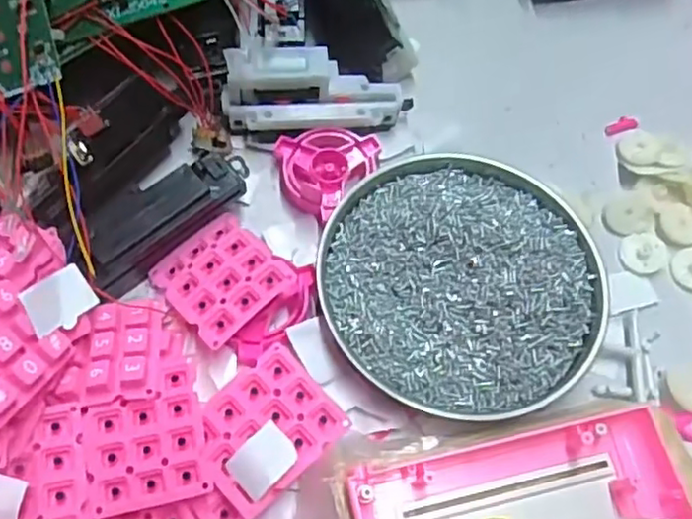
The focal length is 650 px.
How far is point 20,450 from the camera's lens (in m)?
0.26

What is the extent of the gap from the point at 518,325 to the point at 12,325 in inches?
8.64

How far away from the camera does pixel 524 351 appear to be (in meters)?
0.30

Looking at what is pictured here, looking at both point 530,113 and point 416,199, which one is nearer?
point 416,199

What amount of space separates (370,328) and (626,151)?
0.19 metres

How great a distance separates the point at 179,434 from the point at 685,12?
40.6cm

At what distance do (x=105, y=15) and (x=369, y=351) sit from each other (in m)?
0.20

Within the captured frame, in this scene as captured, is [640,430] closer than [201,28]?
Yes

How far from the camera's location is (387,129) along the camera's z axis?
1.199 ft

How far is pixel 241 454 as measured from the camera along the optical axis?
0.27 m

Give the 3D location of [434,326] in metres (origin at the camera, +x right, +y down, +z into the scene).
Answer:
(0.042, 0.032, 0.309)

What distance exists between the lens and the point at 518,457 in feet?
0.91

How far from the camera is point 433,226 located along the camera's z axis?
0.32 meters

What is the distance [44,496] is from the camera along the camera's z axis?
258 millimetres

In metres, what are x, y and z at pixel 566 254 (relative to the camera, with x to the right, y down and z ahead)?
(0.108, -0.003, 0.322)

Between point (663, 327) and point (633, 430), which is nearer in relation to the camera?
point (633, 430)

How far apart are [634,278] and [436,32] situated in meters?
0.19

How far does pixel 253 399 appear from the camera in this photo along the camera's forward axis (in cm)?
28.7

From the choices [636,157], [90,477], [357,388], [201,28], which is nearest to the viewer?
[90,477]

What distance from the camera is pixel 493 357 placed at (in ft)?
1.00

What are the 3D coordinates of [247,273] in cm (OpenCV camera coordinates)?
(-4.6, 0.7, 30.3)

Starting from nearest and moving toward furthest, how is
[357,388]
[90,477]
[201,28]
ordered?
1. [90,477]
2. [357,388]
3. [201,28]

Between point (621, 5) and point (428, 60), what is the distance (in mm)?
138
